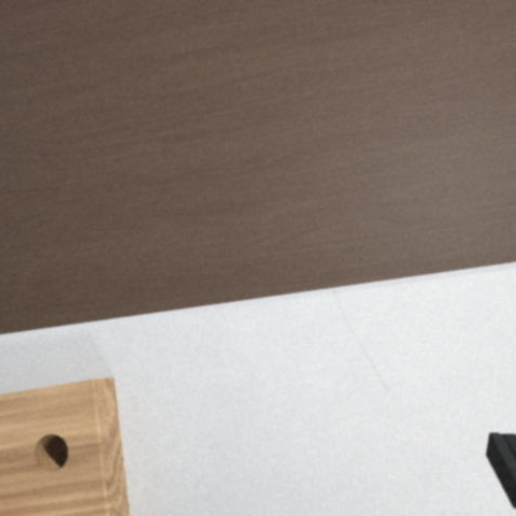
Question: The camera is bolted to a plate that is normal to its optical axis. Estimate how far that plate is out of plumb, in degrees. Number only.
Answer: 78

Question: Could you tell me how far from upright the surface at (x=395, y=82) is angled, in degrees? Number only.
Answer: 90

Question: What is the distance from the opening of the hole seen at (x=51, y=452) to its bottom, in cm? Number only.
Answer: 1.4

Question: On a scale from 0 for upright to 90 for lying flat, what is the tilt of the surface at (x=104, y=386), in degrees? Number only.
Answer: 0

